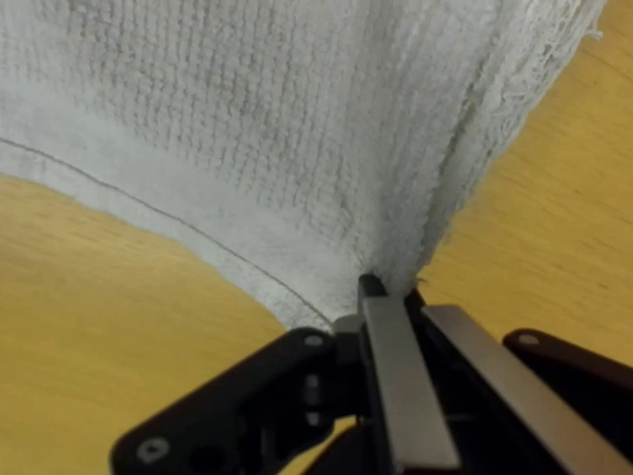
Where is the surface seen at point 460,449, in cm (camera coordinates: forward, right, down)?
(7.8, 2.3, 3.4)

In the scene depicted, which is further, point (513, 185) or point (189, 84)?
point (513, 185)

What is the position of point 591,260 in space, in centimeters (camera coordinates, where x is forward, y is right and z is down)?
(24.9, 13.8, 1.2)

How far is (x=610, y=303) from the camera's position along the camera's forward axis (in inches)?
10.40

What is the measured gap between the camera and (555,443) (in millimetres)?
78

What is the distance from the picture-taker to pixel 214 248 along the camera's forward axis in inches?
8.81

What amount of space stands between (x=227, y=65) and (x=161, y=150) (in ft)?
0.15

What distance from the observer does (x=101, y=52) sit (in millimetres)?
180

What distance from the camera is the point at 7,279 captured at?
0.760ft

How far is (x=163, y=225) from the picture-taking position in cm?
21.9

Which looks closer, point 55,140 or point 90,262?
point 55,140

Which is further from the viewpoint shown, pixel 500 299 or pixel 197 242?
pixel 500 299

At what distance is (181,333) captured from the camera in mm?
254

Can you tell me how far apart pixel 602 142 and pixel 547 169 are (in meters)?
0.03

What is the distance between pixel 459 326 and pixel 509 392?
34 millimetres

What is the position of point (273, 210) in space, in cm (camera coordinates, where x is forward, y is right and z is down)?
(21.2, -1.9, -1.2)

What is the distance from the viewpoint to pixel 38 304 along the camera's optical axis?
24.0 centimetres

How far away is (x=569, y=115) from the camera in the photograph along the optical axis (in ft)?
0.69

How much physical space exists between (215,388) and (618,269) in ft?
0.77

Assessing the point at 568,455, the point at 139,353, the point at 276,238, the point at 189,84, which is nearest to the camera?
the point at 568,455

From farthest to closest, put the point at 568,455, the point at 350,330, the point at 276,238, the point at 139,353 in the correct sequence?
the point at 139,353 → the point at 276,238 → the point at 350,330 → the point at 568,455
